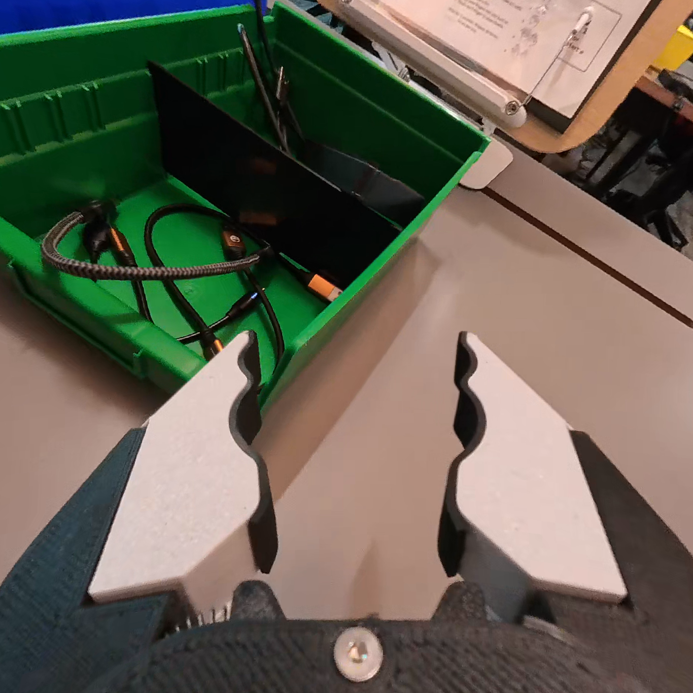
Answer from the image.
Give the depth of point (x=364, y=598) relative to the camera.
About 20.4 cm.
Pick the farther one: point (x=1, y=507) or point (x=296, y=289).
Point (x=296, y=289).
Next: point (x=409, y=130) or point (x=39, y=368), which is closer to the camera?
Point (x=39, y=368).
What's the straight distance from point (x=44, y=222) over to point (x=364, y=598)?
About 29.5 cm.
